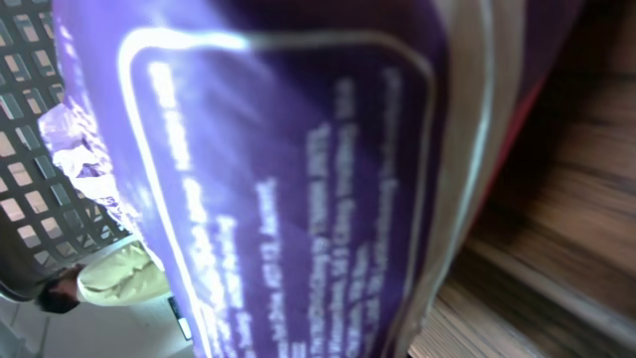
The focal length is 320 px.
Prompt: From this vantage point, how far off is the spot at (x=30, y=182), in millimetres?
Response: Approx. 378 millimetres.

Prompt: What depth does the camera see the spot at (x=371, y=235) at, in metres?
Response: Approx. 0.054 metres.

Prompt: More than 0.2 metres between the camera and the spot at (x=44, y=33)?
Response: Yes.

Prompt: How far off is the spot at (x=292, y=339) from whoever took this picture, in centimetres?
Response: Approx. 6.3 centimetres.

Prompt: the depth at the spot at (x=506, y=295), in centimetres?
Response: Approx. 6.9 centimetres.

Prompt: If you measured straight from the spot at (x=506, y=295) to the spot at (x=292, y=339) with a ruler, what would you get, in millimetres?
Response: Approx. 46 millimetres.

